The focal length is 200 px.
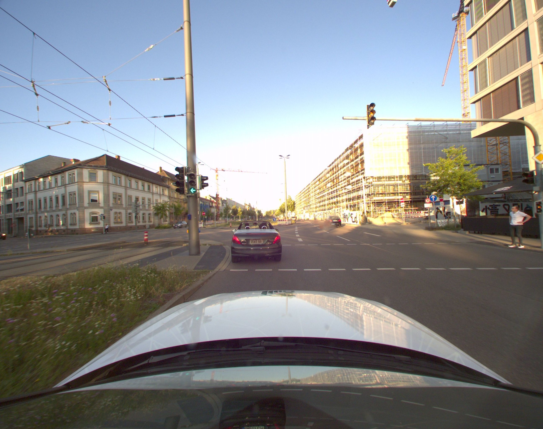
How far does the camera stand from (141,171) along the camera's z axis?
2116 inches

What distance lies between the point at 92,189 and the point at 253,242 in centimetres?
4558

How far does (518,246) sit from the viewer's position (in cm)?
894

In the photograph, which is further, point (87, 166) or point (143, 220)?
point (143, 220)

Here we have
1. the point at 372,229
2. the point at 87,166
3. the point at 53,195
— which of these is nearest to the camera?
the point at 372,229

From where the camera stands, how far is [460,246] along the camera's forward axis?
384 inches

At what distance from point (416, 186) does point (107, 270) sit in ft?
193

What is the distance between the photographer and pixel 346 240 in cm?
1256

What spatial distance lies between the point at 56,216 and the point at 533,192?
65907mm

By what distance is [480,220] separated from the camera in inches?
516

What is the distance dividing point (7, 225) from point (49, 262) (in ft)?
236

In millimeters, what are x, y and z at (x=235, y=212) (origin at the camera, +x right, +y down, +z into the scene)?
(-12041, -275, 61317)

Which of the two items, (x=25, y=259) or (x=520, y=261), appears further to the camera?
(x=25, y=259)

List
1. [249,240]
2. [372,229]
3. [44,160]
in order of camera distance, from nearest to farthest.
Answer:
[249,240], [372,229], [44,160]

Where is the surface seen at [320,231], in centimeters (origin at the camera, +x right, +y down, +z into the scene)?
(442, 180, 1969)

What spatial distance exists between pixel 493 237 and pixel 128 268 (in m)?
17.8

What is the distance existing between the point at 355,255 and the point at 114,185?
4822 cm

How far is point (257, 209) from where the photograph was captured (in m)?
37.4

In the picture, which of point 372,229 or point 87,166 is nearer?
point 372,229

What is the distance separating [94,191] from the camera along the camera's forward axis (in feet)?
123

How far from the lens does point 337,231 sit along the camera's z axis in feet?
63.6

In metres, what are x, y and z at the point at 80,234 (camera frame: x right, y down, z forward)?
(-34.72, 3.65, 36.20)

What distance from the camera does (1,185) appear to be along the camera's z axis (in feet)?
176
